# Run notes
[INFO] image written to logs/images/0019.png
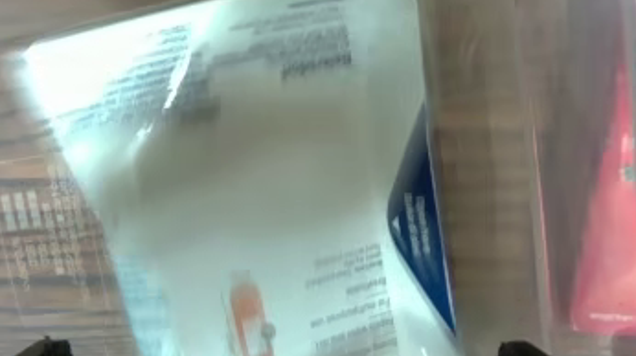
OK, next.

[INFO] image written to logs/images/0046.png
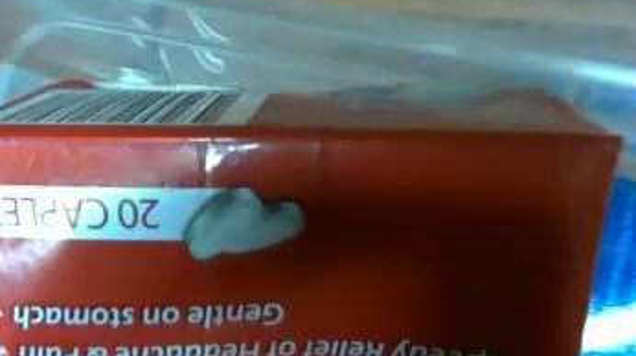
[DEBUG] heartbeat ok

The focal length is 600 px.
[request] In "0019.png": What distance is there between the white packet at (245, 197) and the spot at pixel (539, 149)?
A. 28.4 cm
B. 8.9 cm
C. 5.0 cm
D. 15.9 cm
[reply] B
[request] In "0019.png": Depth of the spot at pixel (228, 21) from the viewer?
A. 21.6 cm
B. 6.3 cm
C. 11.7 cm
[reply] C
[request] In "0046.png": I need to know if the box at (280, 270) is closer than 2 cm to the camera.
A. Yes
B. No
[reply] B
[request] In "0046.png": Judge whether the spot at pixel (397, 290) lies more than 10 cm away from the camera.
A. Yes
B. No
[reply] B
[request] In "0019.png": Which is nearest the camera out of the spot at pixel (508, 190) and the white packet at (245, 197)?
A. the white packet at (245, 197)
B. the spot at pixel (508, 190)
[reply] A
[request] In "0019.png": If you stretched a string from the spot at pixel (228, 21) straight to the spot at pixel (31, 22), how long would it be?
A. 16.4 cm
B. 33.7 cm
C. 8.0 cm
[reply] C
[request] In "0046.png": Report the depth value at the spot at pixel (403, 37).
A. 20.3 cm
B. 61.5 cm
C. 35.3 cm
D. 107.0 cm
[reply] A
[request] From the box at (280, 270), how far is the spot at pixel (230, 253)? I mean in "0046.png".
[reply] 0.5 cm
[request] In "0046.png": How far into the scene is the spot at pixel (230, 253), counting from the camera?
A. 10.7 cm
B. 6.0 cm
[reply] B
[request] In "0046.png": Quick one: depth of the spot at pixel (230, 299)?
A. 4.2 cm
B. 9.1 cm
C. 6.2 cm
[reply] C
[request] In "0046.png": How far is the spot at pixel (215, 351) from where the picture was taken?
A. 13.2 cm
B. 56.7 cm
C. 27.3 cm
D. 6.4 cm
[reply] D
